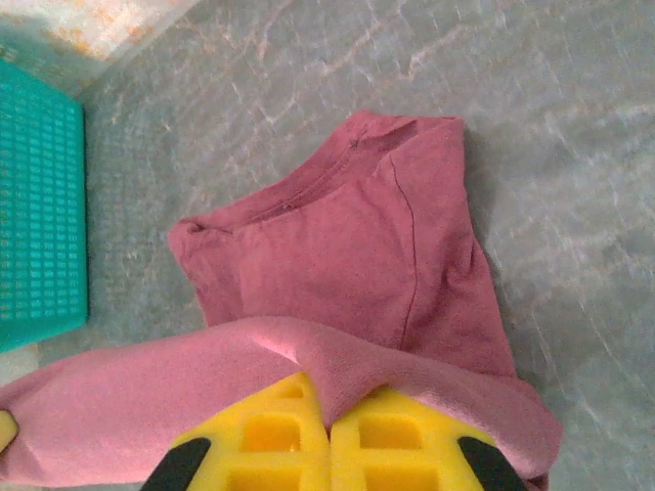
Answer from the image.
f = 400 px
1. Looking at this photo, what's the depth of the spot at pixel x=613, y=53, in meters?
0.177 m.
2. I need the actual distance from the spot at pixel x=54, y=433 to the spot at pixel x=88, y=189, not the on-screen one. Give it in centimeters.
37.2 cm.
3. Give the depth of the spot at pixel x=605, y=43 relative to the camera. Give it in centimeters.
17.9 cm.
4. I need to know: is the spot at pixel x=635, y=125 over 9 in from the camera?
Nope.
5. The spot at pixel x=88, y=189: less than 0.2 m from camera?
Nope.
